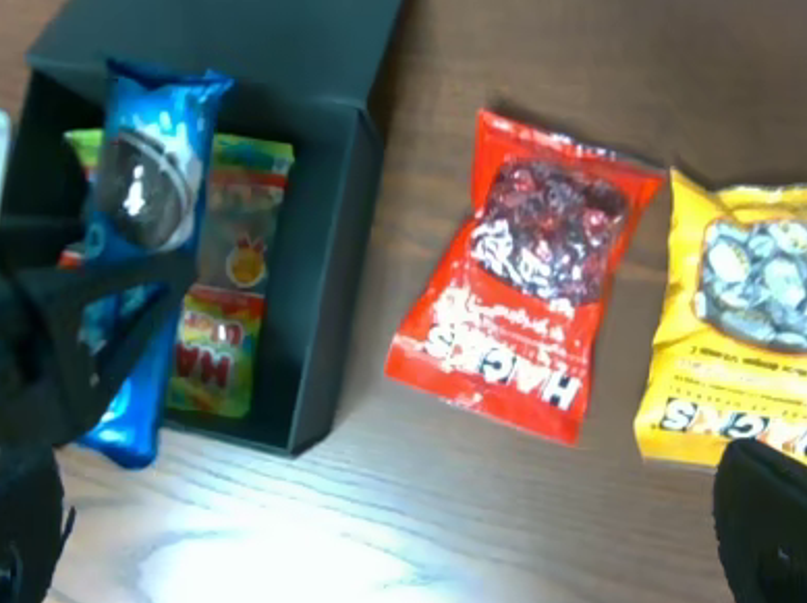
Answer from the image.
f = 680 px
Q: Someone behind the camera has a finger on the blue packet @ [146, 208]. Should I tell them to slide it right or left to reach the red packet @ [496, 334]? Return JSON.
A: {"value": "right"}
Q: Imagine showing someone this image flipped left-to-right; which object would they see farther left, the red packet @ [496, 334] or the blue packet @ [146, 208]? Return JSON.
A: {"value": "the red packet"}
